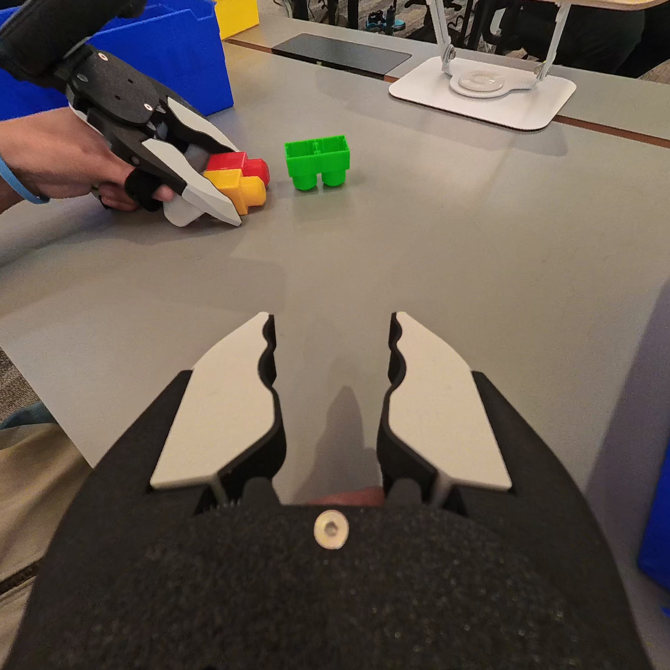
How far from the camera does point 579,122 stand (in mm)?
355

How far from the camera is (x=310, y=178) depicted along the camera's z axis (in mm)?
297

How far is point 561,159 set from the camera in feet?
1.039

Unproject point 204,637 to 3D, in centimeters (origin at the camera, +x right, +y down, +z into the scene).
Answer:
(-1.8, 4.1, 3.8)

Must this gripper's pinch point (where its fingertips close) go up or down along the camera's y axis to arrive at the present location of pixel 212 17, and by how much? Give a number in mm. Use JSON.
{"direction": "up", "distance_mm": 374}

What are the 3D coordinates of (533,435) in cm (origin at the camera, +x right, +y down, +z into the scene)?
(4.9, 2.5, 7.0)

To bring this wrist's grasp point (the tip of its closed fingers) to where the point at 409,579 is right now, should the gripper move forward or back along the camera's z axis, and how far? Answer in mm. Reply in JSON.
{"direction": "back", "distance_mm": 100}

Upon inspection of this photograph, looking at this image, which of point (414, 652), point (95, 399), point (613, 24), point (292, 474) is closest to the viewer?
point (414, 652)

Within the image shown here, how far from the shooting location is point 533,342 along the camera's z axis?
20.7cm

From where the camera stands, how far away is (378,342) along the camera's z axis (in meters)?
0.213

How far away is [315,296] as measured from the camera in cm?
23.8

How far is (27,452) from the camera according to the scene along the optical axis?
0.229 meters

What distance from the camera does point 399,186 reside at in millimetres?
308

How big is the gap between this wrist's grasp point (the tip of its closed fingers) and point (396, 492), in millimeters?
96

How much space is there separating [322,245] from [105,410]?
0.215 meters

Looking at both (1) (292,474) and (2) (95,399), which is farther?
(2) (95,399)

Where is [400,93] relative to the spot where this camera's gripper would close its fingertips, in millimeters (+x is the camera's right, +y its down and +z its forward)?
(95, -343, 266)

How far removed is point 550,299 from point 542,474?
214mm

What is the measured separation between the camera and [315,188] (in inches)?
12.35

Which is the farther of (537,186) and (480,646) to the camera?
(537,186)

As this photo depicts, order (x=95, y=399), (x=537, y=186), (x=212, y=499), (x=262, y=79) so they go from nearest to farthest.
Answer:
(x=212, y=499), (x=95, y=399), (x=537, y=186), (x=262, y=79)

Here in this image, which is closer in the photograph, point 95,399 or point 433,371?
point 433,371

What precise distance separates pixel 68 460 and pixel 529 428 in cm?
31.9

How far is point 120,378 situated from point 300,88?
0.498 metres

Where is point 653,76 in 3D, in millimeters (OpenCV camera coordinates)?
(2204, -1788, 1948)

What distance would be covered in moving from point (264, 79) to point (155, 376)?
528mm

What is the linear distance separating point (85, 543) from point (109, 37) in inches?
18.76
